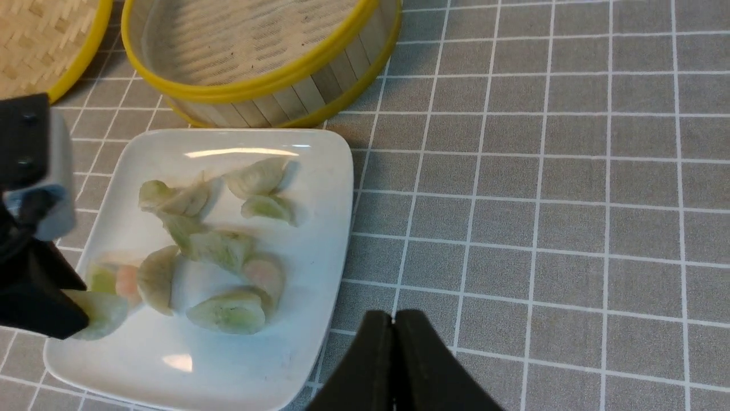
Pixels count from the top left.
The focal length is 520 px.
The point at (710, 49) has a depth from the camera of 404 millimetres.
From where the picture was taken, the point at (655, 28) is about 424 millimetres away.
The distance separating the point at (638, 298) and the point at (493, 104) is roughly 189 millimetres.
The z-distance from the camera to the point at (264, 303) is 394 millimetres.
